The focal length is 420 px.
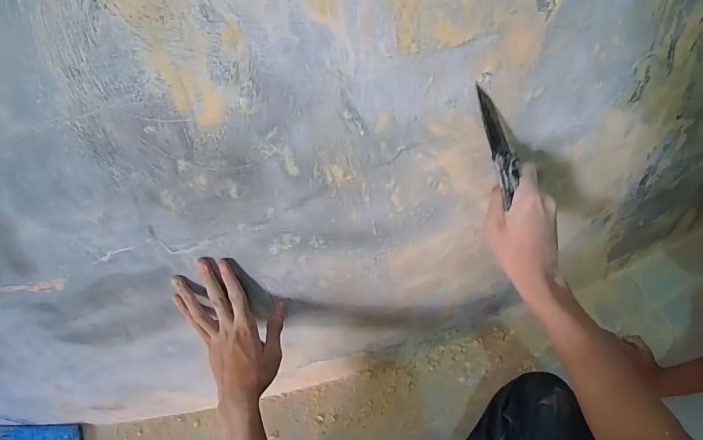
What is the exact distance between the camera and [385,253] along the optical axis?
495 millimetres

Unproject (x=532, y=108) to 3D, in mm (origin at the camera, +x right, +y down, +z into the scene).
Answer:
(178, -112, 379)

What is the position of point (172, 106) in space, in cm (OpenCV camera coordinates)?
(-14.6, -8.2, 30.0)

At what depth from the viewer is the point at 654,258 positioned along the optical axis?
791mm

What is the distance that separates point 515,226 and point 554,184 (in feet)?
0.48

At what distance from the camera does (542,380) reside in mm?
529

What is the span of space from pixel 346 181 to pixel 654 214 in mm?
627

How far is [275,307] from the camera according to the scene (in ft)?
1.66

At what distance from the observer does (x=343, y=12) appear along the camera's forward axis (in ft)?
0.90

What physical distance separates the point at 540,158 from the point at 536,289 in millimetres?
157

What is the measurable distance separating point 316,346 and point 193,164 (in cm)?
38.0

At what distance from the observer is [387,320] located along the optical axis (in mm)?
628

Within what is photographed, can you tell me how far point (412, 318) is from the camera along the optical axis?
24.99 inches

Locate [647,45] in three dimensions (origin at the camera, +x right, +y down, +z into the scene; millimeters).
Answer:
(317, -194, 343)

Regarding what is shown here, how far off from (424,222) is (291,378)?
0.40 m

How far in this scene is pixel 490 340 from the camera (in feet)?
2.38

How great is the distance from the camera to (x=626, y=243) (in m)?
0.71

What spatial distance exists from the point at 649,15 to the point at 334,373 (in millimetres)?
714
